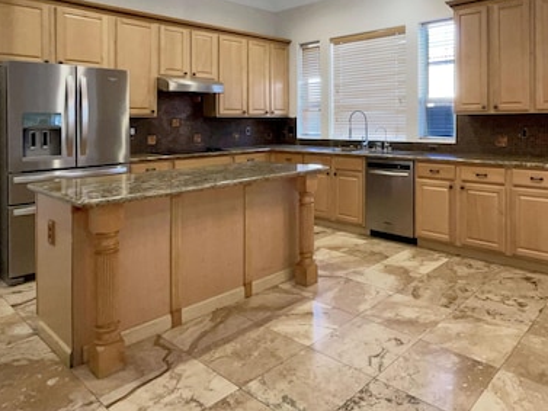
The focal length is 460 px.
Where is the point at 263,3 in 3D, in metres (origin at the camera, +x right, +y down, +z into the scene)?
(-0.11, -3.02, 6.92)

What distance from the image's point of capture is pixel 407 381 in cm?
228

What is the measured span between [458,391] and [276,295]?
1.69 m

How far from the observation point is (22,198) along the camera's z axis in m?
4.18

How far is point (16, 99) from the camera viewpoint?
404cm

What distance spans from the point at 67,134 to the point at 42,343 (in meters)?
2.02

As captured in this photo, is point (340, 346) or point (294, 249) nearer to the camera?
point (340, 346)

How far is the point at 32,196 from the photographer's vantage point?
13.9 ft

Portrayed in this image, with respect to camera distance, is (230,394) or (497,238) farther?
(497,238)

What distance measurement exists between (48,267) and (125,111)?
2183 mm

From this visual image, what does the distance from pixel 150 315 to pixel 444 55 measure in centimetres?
420

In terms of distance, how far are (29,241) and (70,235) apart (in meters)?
1.85

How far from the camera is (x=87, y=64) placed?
5.03m

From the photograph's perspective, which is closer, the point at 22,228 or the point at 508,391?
the point at 508,391

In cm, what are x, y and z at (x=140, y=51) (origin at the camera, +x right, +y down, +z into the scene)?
(-145, -173, 539)

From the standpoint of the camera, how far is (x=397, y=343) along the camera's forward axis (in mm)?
2690

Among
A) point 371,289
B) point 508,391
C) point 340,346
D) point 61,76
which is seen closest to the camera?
point 508,391

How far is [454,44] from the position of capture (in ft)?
15.5

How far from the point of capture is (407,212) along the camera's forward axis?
481 centimetres

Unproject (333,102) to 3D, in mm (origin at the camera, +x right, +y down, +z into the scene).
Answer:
(880, -1480, 6497)

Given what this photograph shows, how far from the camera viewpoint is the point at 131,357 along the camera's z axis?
274cm

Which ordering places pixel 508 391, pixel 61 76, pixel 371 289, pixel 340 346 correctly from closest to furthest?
1. pixel 508 391
2. pixel 340 346
3. pixel 371 289
4. pixel 61 76

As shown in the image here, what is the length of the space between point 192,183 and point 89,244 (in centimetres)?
66
